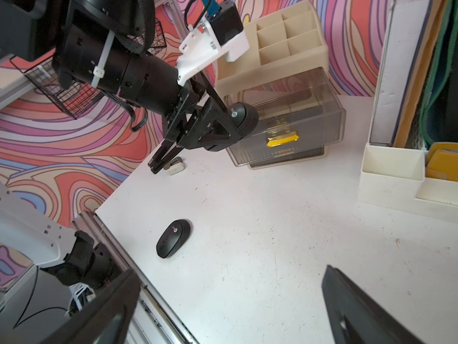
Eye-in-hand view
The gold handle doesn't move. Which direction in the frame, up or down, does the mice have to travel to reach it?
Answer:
up
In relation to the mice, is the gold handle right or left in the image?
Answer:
right
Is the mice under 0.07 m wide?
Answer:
yes
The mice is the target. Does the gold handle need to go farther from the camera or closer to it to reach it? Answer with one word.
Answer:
farther
